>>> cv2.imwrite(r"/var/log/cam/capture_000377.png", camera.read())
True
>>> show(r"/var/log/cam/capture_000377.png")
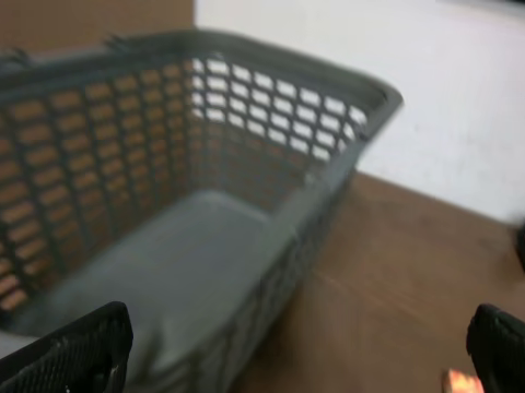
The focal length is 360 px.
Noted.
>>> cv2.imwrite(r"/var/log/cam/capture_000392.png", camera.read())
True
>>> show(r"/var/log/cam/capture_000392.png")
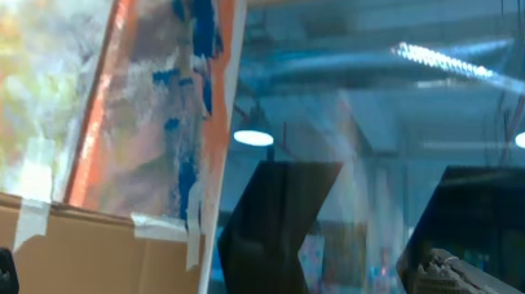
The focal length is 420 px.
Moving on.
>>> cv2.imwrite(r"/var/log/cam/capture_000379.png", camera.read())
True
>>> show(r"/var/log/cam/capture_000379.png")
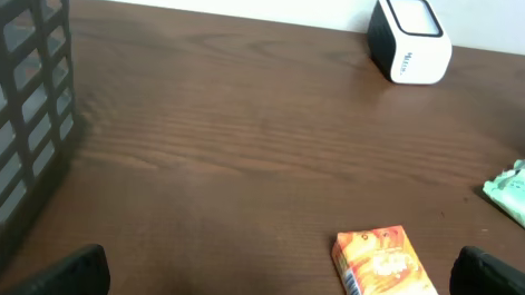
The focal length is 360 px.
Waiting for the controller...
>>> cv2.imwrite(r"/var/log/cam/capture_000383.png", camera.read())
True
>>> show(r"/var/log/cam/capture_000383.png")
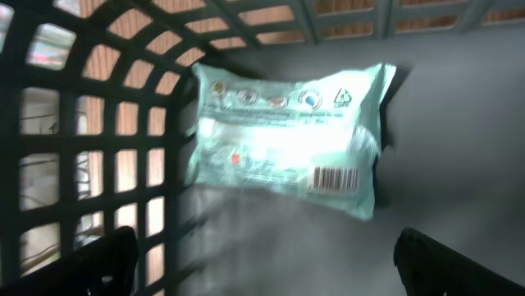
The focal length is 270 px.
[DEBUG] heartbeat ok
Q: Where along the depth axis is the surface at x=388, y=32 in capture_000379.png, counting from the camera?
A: Depth: 47.4 cm.
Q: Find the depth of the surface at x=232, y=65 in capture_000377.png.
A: Its depth is about 48.3 cm.
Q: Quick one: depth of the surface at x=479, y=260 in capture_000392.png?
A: It's about 83.8 cm away.
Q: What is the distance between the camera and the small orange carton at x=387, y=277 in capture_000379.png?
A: Maybe 23.9 cm.
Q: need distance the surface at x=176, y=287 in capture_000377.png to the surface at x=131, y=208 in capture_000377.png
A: It comes to 12.2 cm.
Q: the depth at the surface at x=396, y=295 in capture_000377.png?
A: About 51.0 cm from the camera.
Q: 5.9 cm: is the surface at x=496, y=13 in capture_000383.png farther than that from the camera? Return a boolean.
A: true
